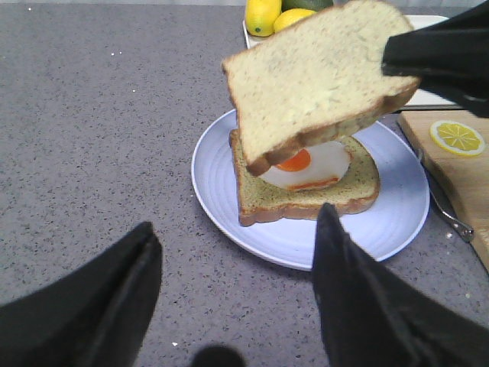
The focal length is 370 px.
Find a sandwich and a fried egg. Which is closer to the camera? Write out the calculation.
Sandwich: pixel (309, 87), depth ~ 27.5 cm
Fried egg: pixel (322, 164), depth ~ 36.2 cm
Comparison: 27.5 < 36.2
Answer: sandwich
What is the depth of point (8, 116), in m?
0.447
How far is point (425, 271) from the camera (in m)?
0.323
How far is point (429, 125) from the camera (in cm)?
43.9
